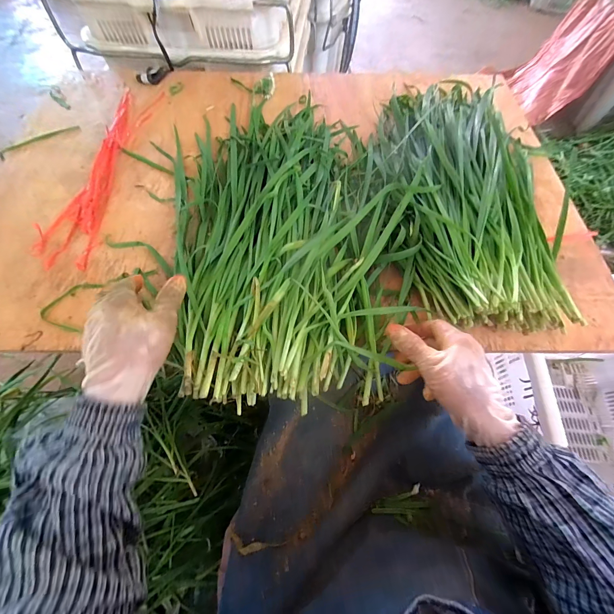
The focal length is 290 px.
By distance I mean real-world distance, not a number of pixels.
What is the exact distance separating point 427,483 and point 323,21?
1.451 m

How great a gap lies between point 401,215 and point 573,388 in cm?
84.7

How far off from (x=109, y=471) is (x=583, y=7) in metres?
2.234

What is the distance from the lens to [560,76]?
52.20 inches

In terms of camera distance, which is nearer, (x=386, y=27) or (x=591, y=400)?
(x=591, y=400)

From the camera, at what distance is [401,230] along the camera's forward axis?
37.1 centimetres

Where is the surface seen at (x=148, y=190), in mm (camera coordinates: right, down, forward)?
(-245, -181, 452)

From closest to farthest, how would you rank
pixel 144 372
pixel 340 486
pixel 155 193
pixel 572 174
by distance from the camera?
pixel 144 372 → pixel 340 486 → pixel 155 193 → pixel 572 174

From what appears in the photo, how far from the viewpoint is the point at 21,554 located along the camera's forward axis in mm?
179

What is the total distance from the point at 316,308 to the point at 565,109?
5.798 ft

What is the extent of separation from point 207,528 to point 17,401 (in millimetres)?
350

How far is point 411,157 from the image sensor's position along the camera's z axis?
44.4 centimetres

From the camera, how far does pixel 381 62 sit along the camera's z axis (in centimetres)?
166.3

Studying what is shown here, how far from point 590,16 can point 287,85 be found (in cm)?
158.6

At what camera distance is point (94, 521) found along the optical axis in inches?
7.83

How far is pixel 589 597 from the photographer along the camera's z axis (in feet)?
0.680

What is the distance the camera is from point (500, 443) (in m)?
0.236

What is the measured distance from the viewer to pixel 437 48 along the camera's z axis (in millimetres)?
1715

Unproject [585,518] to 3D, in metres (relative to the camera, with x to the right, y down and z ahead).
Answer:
(0.200, 0.153, 0.211)

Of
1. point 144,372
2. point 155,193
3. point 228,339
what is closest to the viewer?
point 144,372

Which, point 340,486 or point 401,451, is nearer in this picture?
point 340,486

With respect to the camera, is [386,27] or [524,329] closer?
[524,329]

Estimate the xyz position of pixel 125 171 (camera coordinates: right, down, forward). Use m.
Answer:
(-0.287, -0.214, 0.463)
